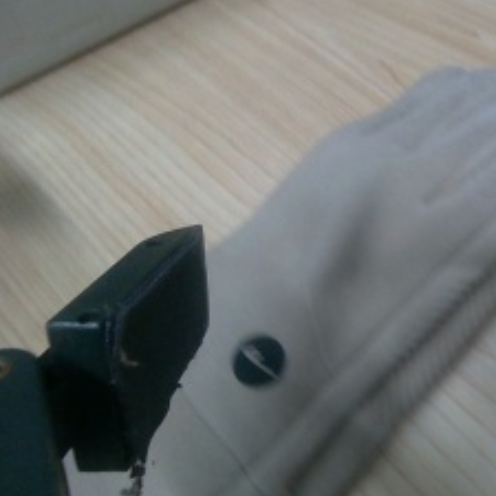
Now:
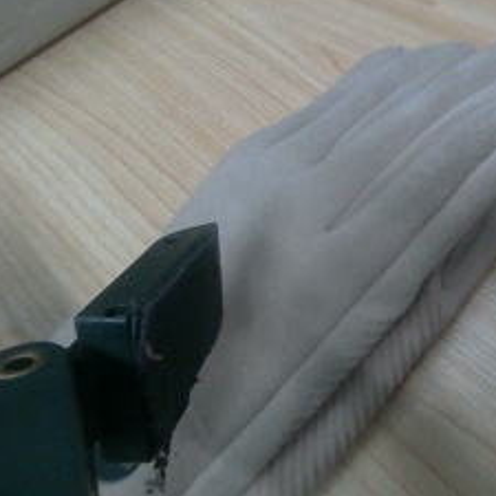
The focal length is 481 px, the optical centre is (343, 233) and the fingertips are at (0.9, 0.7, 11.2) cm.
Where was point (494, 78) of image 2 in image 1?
out of view
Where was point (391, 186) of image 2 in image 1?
[481, 170]
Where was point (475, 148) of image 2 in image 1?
out of view
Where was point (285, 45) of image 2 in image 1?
[348, 57]
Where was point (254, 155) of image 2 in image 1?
[354, 140]
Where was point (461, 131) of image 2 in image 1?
out of view
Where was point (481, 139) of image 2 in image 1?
out of view
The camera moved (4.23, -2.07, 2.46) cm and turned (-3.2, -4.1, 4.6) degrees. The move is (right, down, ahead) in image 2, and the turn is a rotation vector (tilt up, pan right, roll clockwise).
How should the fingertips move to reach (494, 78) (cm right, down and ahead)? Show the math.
In image 1: out of view, so can't triangulate
Estimated depth ~ 15.0 cm
Right of the camera = (x - centre x) * depth / focal length = (494 - 343) * 15.0 / 481 = 4.7 cm
Down from the camera = (y - centre y) * depth / focal length = (78 - 233) * 15.0 / 481 = -4.8 cm
Offset = (right, down, depth) - fingertips = (4.7, -4.8, 15.0) - (0.9, 0.7, 11.2) = (3.8, -5.5, 3.8) cm
Between the fingers? no
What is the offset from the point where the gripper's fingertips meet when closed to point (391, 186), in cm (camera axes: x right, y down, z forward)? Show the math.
In image 1: (481, 170)
Lens distortion: small
Corrected for the turn = (481, 170) rotated by (3.2, 4.1, -4.6) degrees = (514, 128)
Parallax in x = 514 - 391 = 123 px
Pixels from centre = 514 - 343 = 171 px
Depth = (focal length * move right - pixels from centre * move ahead) / parallax = (481 * 4.23 - 171 * 2.46) / 123 = (2034.63 - 420.66) / 123 = 1613.97 / 123 = 13.1 cm
Right of the camera = (x - centre x) * depth / focal length = (391 - 343) * 13.1 / 481 = 1.3 cm
Down from the camera = (y - centre y) * depth / focal length = (186 - 233) * 13.1 / 481 = -1.3 cm
Offset = (right, down, depth) - fingertips = (1.3, -1.3, 13.1) - (0.9, 0.7, 11.2) = (0.4, -2.0, 1.9) cm
Between the fingers? no
